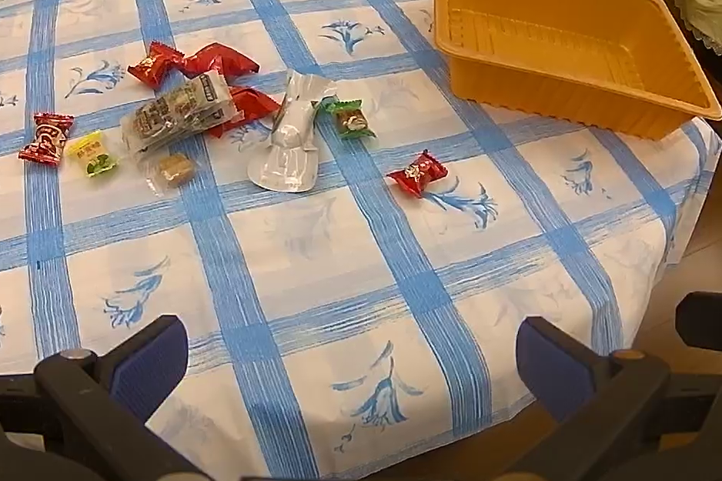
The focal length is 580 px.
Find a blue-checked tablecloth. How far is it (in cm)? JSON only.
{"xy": [244, 281], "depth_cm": 35.9}
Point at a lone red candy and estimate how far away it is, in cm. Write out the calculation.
Pixel: (416, 175)
Endpoints: (400, 189), (436, 160)
Apparent span = √((436 - 400)² + (189 - 160)²) = 46 px
Physical span ≈ 3.5 cm
Distance = focal length × physical span / apparent span = 580 × 3.5 / 46 = 44.1 cm
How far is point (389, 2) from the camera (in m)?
0.602
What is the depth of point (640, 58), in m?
0.580
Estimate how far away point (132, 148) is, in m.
0.405
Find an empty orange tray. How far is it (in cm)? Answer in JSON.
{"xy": [566, 51], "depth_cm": 58.3}
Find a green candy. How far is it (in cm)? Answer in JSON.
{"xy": [348, 118], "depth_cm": 45.0}
